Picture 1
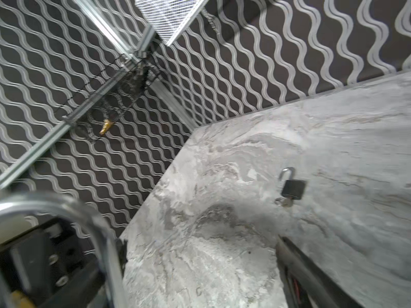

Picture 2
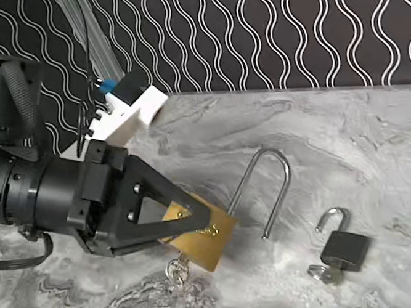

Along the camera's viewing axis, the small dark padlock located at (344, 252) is 341 mm out.
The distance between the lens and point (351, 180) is 415 mm.
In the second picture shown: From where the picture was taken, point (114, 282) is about 446 mm away.
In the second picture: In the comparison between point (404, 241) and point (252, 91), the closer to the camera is point (404, 241).
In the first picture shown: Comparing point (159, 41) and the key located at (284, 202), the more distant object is point (159, 41).
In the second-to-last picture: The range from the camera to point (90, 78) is 657 mm.
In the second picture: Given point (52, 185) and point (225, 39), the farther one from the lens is point (225, 39).
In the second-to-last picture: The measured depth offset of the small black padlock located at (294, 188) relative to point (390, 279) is 116 mm.
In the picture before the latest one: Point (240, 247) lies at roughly 304 mm from the camera.
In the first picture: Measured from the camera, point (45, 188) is 576 mm away.
